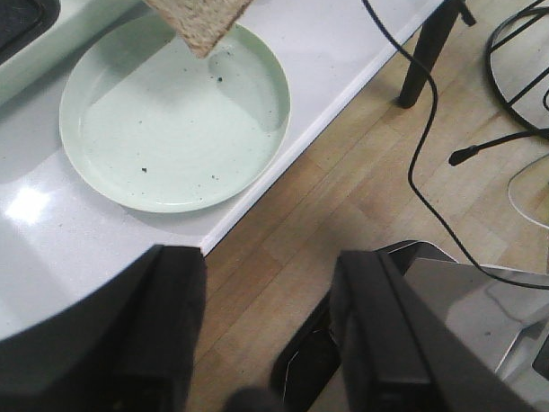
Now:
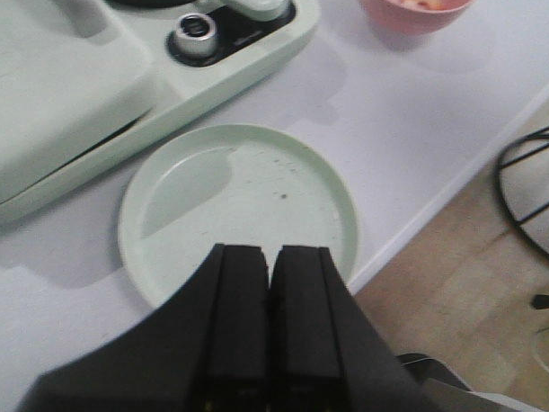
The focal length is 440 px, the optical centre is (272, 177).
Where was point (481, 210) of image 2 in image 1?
[470, 97]
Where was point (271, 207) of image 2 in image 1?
[208, 91]
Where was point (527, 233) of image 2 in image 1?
[517, 113]
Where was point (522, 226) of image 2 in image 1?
[513, 106]
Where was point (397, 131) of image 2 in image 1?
[333, 2]
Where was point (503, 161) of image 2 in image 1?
[493, 44]
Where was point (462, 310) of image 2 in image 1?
[453, 195]
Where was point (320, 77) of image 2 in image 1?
out of view
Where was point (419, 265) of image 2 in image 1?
[409, 159]
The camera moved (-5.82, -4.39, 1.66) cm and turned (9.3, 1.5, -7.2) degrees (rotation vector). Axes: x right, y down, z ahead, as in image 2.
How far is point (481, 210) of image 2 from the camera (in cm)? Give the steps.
Same point in image 1: (470, 97)
Lens distortion: small
With the camera's turn undone = (470, 97) rotated by (-9.3, -1.5, 7.2) degrees = (458, 194)
Disparity in x = 458 - 481 = -23 px
Pixels from centre = 458 - 272 = 186 px
Depth = (focal length * move right - pixels from centre * move ahead) / disparity = (440 * (-5.82) - 186 * 1.66) / (-23) = (-2560.8 - 308.76) / (-23) = -2869.56 / (-23) = 124.8 cm
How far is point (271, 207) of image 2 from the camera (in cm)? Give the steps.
Same point in image 1: (208, 91)
Lens distortion: small
With the camera's turn undone = (208, 91) rotated by (-9.3, -1.5, 7.2) degrees = (204, 155)
Disparity in x = 204 - 271 = -67 px
Pixels from centre = 204 - 272 = -68 px
Depth = (focal length * move right - pixels from centre * move ahead) / disparity = (440 * (-5.82) - (-68) * 1.66) / (-67) = (-2560.8 - (-112.88)) / (-67) = -2447.92 / (-67) = 36.5 cm
